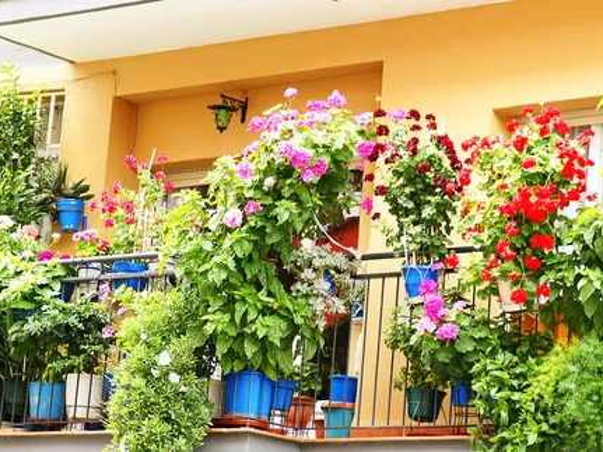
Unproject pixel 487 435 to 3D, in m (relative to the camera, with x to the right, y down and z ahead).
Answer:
(1.11, 1.25, 9.07)

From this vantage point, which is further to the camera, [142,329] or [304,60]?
[304,60]

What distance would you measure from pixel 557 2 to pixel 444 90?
3.44ft

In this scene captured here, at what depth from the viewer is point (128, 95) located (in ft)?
43.2

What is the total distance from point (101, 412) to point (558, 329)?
128 inches

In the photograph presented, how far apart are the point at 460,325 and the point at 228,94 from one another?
4.31m

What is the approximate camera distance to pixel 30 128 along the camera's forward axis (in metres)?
13.1

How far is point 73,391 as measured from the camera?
10.8 m

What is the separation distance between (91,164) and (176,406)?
4.12 m

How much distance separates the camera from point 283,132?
9.74 meters

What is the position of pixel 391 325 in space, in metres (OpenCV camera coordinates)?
(0.60, 0.67, 10.19)

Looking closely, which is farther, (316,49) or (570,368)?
(316,49)

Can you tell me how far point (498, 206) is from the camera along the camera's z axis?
30.4 feet

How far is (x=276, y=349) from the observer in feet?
31.7

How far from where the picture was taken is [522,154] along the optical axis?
9.28 meters

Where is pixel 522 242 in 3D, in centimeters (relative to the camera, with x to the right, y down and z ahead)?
(133, 10, 914)

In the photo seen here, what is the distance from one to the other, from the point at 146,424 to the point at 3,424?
1974mm

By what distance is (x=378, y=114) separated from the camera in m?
9.98

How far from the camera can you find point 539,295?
896 cm

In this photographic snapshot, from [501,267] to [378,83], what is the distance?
329cm
